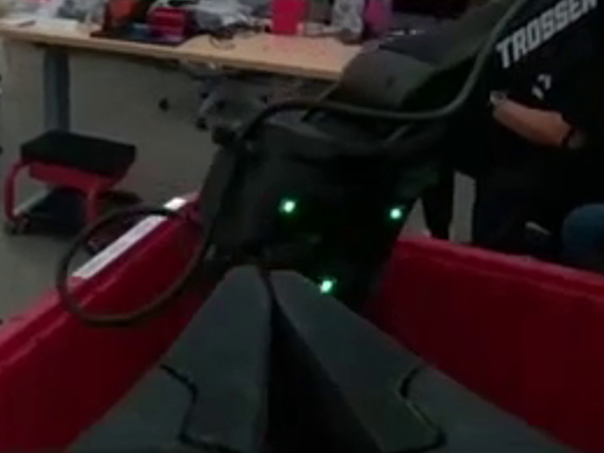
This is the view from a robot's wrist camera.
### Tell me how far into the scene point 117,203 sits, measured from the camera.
Its depth is about 295.5 cm.

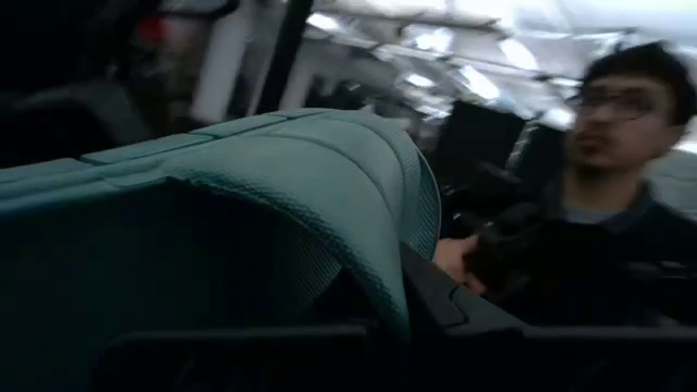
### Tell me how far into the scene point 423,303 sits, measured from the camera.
Its depth is about 6.7 cm.

